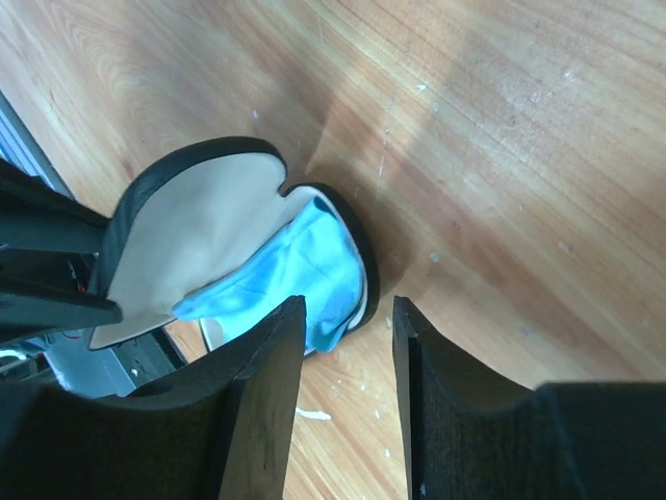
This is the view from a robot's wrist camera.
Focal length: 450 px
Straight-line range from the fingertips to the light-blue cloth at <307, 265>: 43 millimeters.
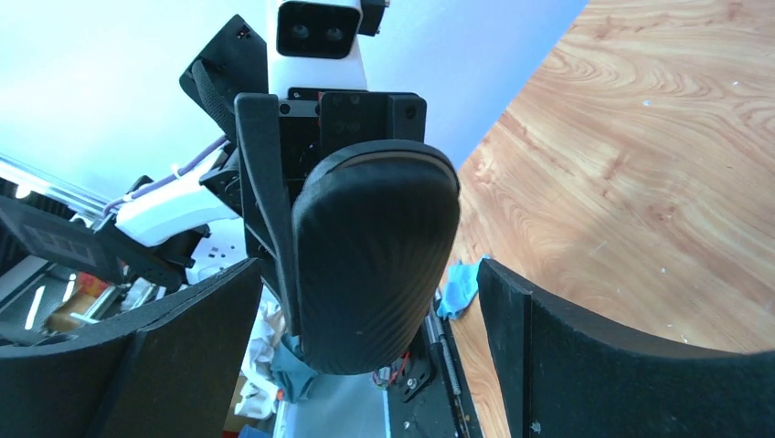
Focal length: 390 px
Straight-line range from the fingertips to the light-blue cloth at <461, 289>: 422 millimeters.
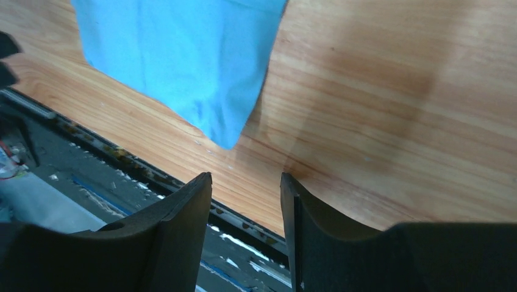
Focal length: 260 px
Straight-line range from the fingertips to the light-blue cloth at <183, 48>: 78 millimeters.
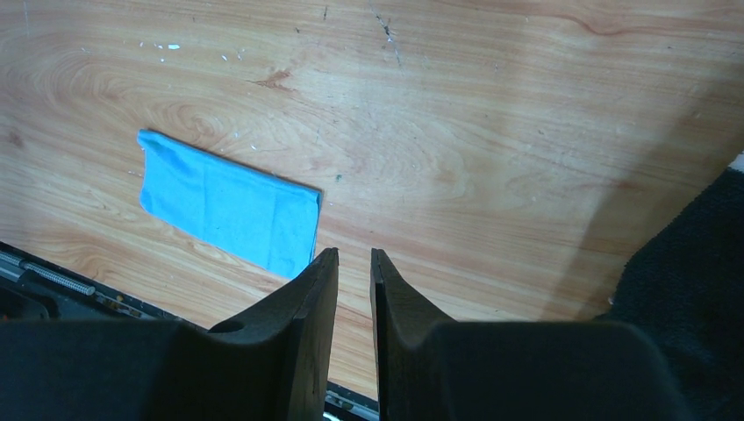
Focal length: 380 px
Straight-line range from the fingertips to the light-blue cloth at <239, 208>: 132 millimeters.
